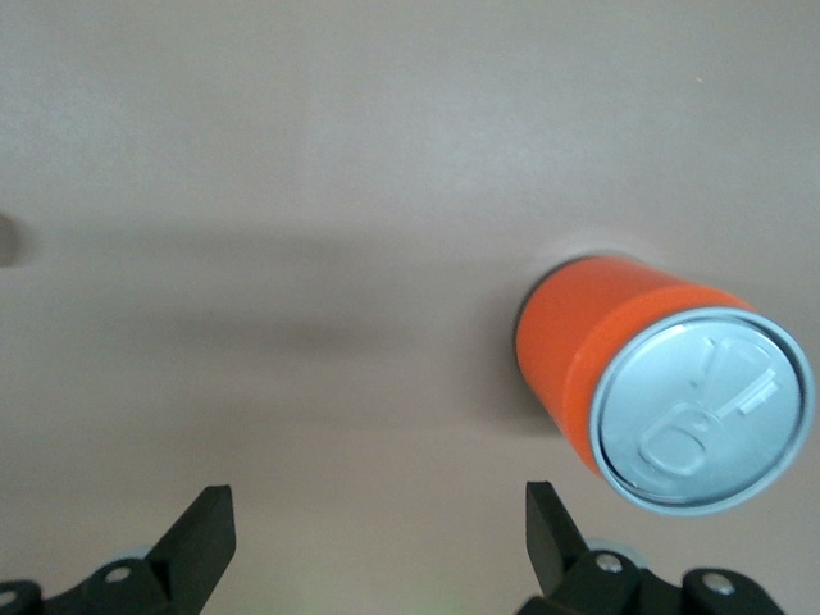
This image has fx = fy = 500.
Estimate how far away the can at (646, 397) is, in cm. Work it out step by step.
Actual size ≈ 16.4 cm
Edge pixels: (594, 471), (722, 291)
Apparent size = sqrt((722 - 594)^2 + (471 - 291)^2) = 221 px
Distance = focal length * actual size / apparent size = 500 * 16.4 / 221 = 37.1 cm
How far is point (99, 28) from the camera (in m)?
0.465
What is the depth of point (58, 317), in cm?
53.4
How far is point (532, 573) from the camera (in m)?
0.635
